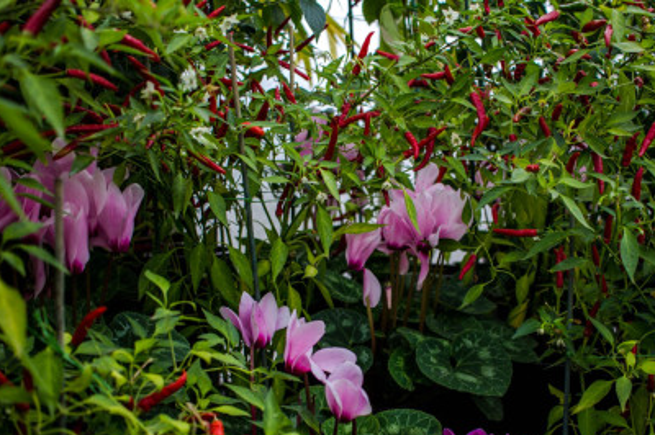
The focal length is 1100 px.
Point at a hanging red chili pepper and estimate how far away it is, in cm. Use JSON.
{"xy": [161, 394], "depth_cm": 77.4}
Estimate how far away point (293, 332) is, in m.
0.931
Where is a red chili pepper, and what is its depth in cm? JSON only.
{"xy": [92, 79], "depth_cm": 82.8}
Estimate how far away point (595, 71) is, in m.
1.077
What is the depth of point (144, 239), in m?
1.185
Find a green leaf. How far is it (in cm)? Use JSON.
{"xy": [469, 363], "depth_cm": 118.3}
